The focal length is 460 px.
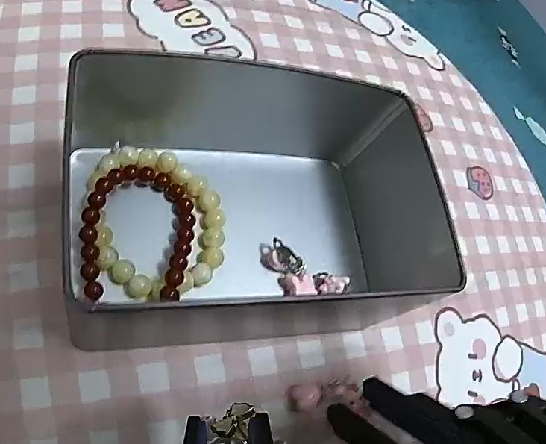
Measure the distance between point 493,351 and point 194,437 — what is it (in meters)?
0.218

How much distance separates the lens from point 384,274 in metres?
0.215

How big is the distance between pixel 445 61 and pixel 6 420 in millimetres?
395

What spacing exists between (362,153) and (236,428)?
0.517 feet

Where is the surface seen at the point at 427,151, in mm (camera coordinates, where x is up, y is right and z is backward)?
(32, 66, -188)

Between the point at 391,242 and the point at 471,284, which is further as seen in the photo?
the point at 471,284

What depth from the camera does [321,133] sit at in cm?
22.4

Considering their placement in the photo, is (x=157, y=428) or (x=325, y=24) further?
(x=325, y=24)

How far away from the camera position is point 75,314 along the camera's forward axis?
0.114 m

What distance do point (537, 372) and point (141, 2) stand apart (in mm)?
347

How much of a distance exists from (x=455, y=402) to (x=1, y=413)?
22.4 centimetres

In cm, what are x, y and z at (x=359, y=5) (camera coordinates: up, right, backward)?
(17.9, 7.3, -34.1)

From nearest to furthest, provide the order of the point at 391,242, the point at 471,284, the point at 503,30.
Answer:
the point at 391,242
the point at 471,284
the point at 503,30

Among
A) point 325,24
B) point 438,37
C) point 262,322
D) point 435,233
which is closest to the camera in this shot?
point 262,322

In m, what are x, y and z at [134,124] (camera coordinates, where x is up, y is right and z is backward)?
(0.044, -0.058, -0.190)

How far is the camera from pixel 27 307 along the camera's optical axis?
0.162 m

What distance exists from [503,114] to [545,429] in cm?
93.4

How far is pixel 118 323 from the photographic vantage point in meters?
0.128

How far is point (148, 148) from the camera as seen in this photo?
0.209 m

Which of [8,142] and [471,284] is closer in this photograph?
[8,142]

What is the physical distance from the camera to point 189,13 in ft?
0.867

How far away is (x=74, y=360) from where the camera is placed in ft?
0.527

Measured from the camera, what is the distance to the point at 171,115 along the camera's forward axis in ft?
0.622
